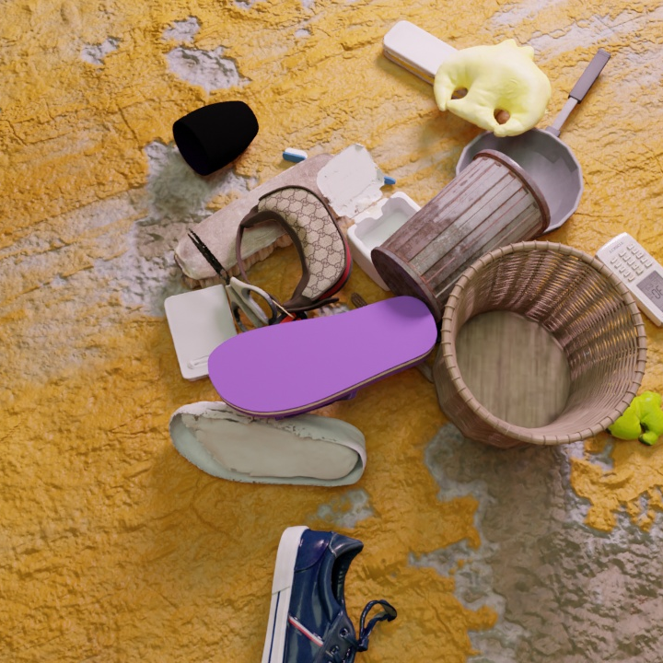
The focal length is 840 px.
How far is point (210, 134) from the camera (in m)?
1.149
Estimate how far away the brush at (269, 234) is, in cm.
114.6
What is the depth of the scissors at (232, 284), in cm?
108.3
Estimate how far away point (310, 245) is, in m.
1.050
